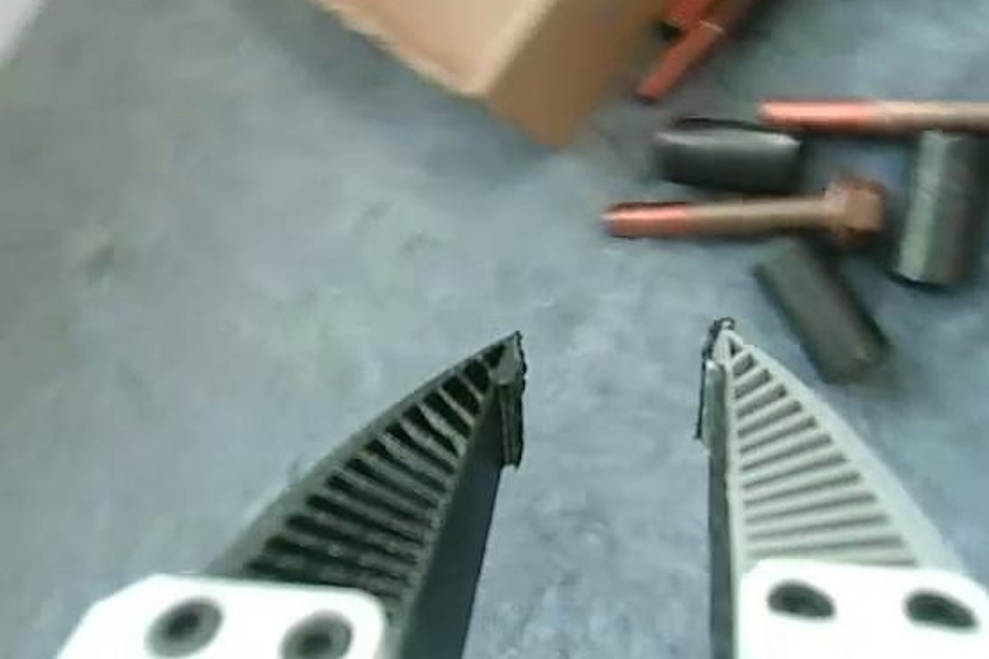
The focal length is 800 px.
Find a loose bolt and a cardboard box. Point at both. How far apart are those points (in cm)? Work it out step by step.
Loose bolt: at (741, 216), depth ≈ 20.4 cm
Cardboard box: at (536, 54), depth ≈ 20.7 cm
Gap in the image plane ≈ 6.7 cm
Depth gap = 20.7 - 20.4 = 0.3 cm
Distance = sqrt(gap in the image plane^2 + depth gap^2) = sqrt(6.7^2 + 0.3^2) = 6.7 cm
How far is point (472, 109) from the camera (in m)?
0.266
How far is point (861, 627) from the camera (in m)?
0.070
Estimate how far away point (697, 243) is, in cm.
21.9
